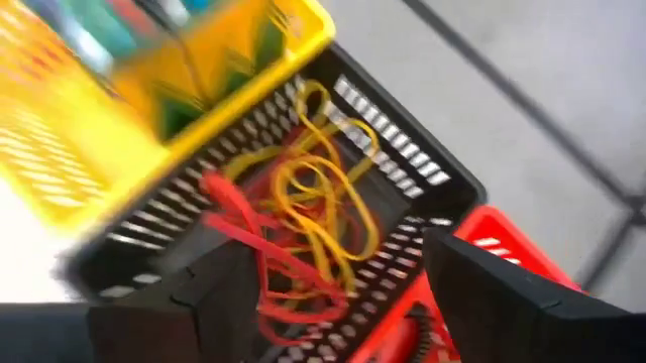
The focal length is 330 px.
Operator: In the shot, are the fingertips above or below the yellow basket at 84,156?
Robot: below
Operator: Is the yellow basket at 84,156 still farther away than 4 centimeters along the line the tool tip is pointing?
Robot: yep
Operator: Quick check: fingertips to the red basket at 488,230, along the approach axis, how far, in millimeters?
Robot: 42 millimeters
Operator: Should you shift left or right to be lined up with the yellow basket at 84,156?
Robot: left
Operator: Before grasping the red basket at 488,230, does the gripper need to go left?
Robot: nope
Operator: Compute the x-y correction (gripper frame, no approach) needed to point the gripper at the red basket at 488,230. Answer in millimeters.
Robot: right: 70 millimeters, then down: 20 millimeters
